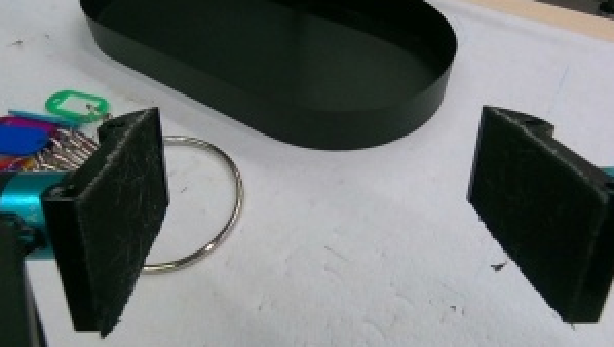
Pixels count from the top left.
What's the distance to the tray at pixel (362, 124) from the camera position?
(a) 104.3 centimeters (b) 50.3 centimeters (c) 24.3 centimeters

c

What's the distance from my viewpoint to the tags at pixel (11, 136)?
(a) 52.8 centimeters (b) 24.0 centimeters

b

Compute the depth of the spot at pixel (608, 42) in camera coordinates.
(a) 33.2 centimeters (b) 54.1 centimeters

a

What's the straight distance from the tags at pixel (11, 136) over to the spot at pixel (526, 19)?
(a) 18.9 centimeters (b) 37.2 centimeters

b

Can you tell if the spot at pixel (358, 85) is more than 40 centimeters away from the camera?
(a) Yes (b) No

b

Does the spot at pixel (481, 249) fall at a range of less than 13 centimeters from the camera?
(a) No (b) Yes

a

